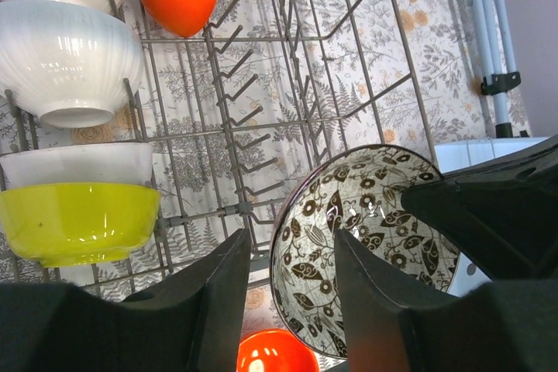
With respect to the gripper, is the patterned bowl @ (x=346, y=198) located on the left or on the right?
Right
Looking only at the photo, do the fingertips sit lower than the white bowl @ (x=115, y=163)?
Yes
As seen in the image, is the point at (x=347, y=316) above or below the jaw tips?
Below
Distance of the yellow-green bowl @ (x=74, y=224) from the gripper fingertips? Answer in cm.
17.0 centimeters
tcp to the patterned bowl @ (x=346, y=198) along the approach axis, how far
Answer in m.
0.048 meters
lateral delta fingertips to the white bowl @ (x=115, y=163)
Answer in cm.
Left: 14.1 centimeters
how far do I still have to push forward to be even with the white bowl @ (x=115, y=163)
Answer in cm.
9.9 centimeters
